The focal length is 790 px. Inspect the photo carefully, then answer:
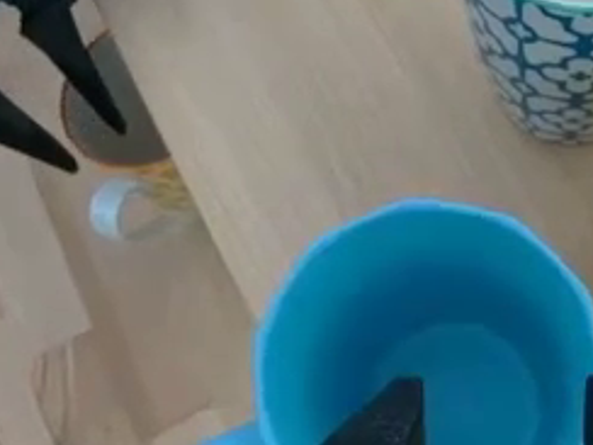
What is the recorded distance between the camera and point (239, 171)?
338mm

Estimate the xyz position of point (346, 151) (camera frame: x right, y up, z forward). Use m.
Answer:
(0.022, 0.029, 0.329)

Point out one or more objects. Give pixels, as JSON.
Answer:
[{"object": "blue mug", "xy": [433, 375]}]

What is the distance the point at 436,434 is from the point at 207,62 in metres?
0.19

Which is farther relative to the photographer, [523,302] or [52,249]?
[52,249]

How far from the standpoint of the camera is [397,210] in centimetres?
20.8

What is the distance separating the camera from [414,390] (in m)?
0.10

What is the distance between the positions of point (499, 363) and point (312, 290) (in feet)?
0.30

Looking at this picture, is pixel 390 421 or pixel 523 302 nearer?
pixel 390 421

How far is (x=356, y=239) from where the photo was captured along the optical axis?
214mm

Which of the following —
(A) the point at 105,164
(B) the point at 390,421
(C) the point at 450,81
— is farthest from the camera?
(A) the point at 105,164

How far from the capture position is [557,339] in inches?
8.59

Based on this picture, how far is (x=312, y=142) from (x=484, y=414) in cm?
13.4

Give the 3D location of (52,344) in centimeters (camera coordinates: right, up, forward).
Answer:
(-14.2, -7.4, 49.9)

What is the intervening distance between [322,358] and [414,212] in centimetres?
5.8

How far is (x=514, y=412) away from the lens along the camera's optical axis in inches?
10.40

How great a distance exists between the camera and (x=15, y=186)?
1.791 ft

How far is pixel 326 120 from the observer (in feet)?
1.10
